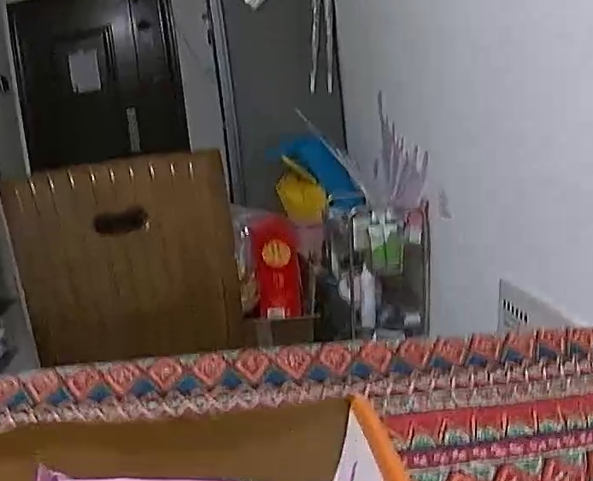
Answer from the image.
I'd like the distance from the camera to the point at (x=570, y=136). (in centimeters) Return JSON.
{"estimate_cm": 113.0}

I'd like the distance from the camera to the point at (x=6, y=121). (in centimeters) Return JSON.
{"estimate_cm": 406.7}

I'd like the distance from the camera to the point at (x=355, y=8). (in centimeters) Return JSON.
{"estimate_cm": 248.7}

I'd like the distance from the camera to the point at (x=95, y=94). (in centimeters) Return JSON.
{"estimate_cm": 442.8}

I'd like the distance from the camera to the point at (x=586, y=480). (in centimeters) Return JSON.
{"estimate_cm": 34.1}

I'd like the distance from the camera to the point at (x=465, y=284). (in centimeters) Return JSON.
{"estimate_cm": 169.9}

